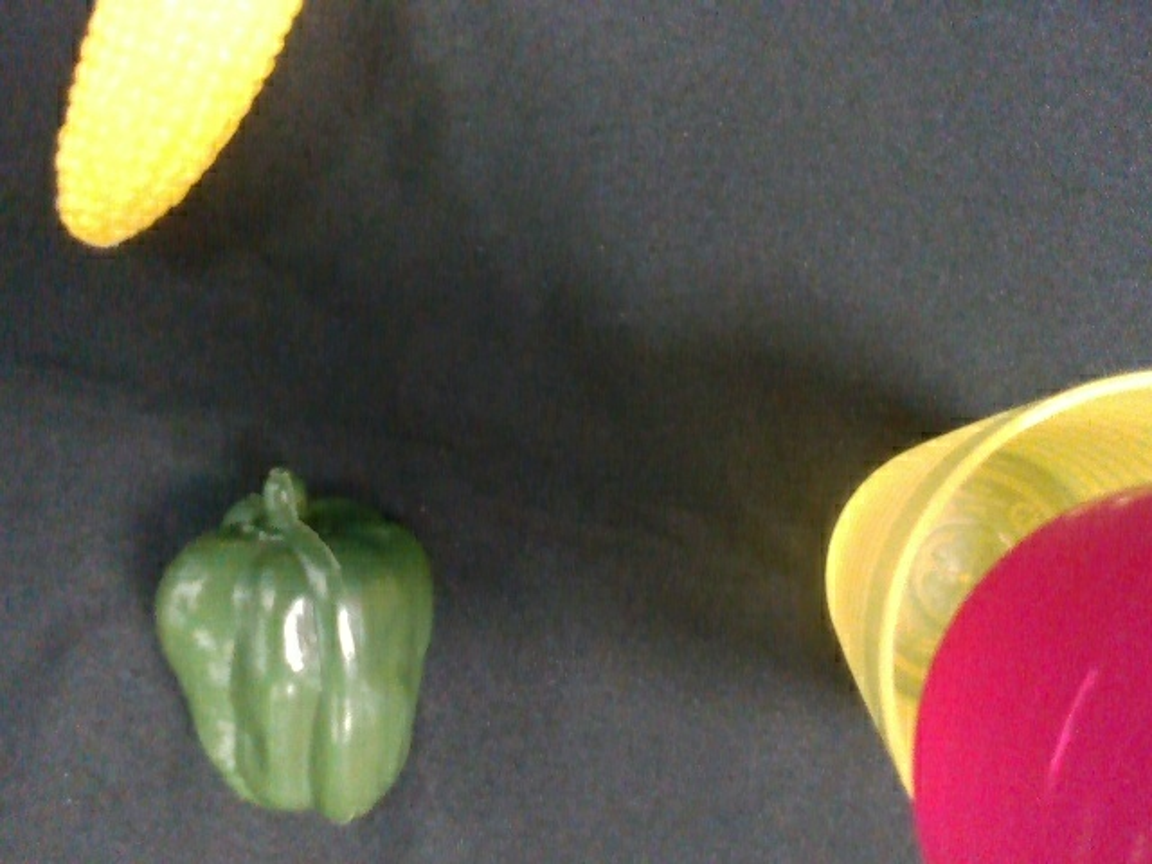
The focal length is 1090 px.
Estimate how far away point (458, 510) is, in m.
0.23
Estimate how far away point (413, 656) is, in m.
0.20
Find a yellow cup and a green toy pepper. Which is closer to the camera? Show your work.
Yellow cup: at (965, 526), depth: about 22.6 cm
Green toy pepper: at (294, 612), depth: about 18.7 cm
Depths: 18.7 < 22.6
Closer to the camera: green toy pepper
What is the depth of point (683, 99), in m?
0.23
